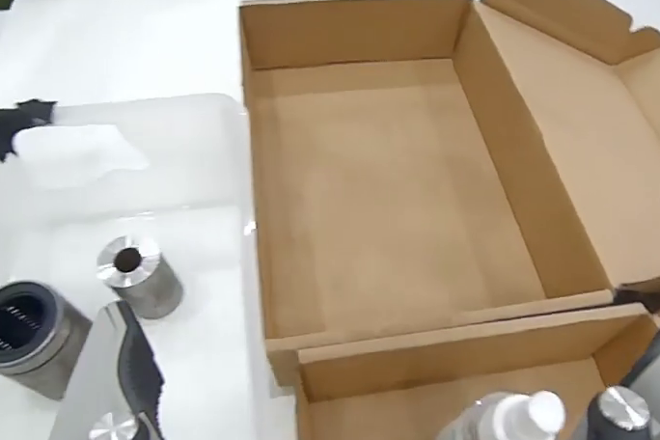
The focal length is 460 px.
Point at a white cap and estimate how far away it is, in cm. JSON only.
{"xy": [532, 419], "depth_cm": 16.5}
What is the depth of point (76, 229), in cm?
34.6
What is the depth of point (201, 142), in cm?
31.2
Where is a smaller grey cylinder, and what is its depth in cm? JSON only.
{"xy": [132, 267], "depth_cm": 29.3}
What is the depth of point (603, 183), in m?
0.340
